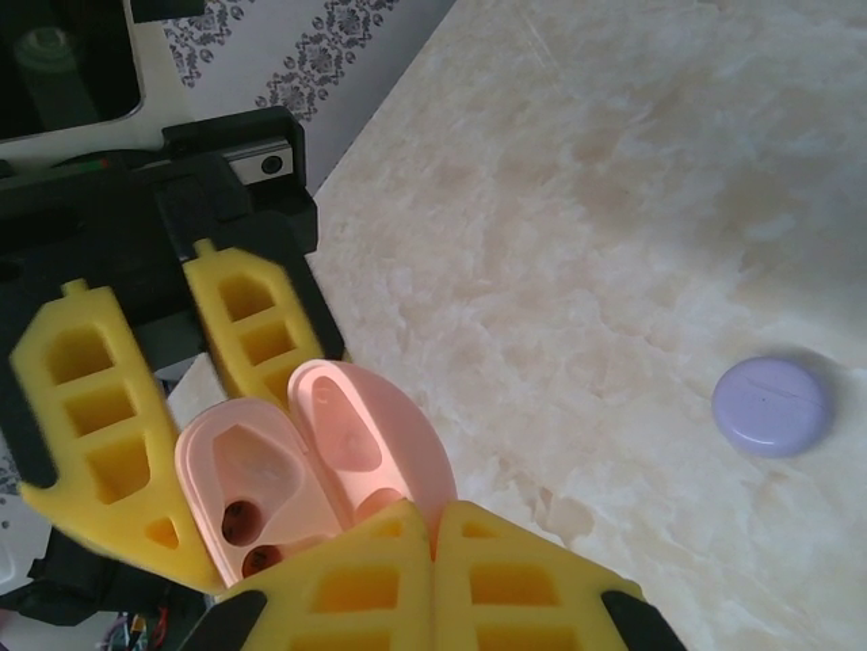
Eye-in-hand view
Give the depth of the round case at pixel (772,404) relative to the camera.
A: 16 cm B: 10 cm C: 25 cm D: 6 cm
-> C: 25 cm
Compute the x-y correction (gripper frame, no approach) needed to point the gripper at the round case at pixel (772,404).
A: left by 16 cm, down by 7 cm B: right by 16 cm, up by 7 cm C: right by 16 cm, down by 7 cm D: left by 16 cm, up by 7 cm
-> C: right by 16 cm, down by 7 cm
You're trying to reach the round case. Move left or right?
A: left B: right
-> B: right
